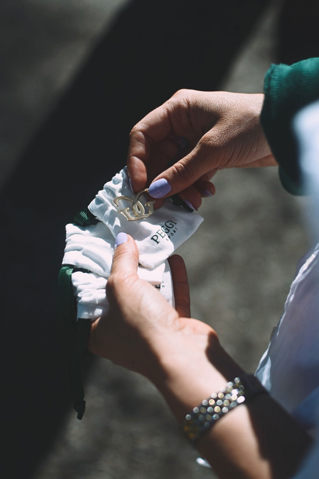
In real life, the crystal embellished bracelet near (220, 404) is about 6.0 centimeters long.
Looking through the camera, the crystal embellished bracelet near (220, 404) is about 35.5 centimeters away.
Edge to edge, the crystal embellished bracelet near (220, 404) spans 1.6 centimeters.
